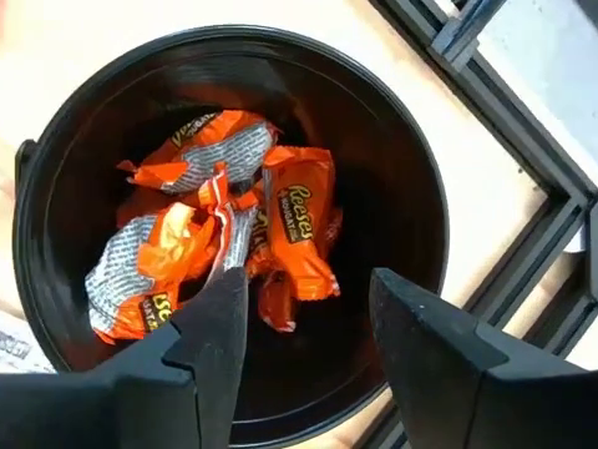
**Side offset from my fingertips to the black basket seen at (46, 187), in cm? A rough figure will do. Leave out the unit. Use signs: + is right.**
-9

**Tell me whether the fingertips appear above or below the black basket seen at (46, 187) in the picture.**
below

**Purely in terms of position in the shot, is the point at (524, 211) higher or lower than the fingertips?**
higher

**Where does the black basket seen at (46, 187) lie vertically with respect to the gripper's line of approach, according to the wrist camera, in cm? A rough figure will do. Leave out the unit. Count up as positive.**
2

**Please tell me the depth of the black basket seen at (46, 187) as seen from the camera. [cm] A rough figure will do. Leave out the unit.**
13

